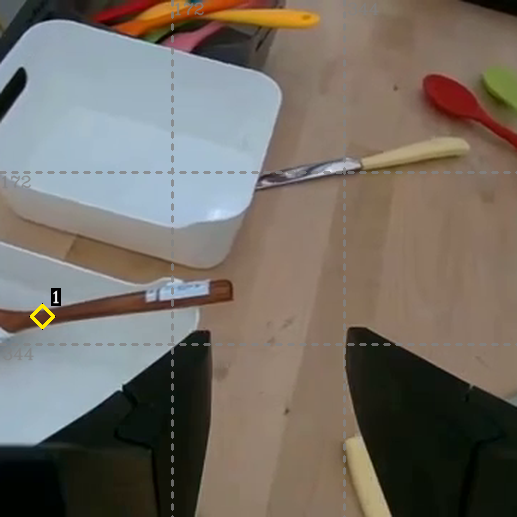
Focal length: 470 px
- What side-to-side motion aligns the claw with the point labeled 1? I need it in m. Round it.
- left by 0.12 m
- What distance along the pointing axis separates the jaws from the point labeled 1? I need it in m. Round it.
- 0.15 m
